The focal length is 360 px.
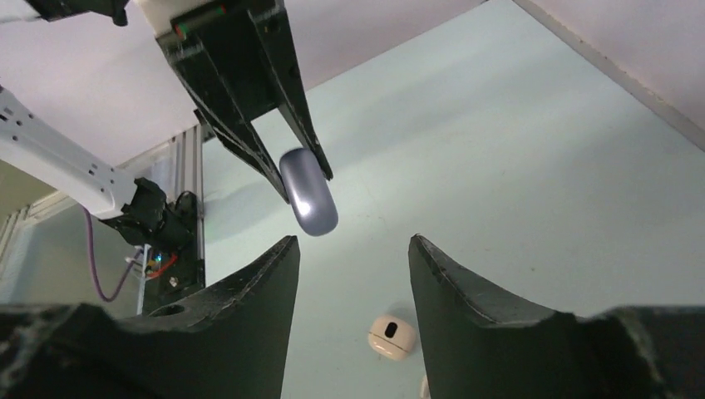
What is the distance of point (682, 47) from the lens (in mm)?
431

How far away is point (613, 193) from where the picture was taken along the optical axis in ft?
1.45

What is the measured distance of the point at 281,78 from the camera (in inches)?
9.13

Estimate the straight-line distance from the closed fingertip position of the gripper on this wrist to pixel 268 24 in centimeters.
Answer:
14.5

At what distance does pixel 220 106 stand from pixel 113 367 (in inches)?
8.23

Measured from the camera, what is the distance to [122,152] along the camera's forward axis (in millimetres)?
849

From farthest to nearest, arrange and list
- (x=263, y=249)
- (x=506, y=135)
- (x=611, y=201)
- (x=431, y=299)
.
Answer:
(x=263, y=249) → (x=506, y=135) → (x=611, y=201) → (x=431, y=299)

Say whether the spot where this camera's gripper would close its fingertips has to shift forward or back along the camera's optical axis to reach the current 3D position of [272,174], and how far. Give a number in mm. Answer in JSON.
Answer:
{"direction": "forward", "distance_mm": 98}

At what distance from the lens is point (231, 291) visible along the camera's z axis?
3.41 inches

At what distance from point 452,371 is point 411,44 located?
744mm

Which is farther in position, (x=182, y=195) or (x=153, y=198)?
(x=182, y=195)

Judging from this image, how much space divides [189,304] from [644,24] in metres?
0.62

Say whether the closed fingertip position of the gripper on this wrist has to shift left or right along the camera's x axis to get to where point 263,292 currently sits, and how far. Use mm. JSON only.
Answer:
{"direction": "left", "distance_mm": 22}

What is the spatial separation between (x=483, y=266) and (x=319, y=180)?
29.8 centimetres

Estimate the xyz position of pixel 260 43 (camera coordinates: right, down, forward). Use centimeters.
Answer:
(-6.1, -10.1, 22.9)

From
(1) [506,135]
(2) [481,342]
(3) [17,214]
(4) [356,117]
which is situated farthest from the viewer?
(3) [17,214]

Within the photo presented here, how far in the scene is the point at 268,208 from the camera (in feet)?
2.04

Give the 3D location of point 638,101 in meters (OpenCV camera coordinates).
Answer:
(0.395, -0.139, 0.494)

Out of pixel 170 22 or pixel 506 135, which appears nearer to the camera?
pixel 170 22

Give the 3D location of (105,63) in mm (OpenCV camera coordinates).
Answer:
(-480, -265, 681)

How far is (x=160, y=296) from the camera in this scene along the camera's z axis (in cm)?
59.2

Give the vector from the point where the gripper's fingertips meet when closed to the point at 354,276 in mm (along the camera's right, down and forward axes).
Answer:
(-1, 88, 351)

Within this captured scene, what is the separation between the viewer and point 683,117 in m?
0.46

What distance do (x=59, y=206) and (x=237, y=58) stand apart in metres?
0.90

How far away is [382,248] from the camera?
50.7 cm

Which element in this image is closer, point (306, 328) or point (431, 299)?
point (431, 299)

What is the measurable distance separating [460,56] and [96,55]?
0.68 meters
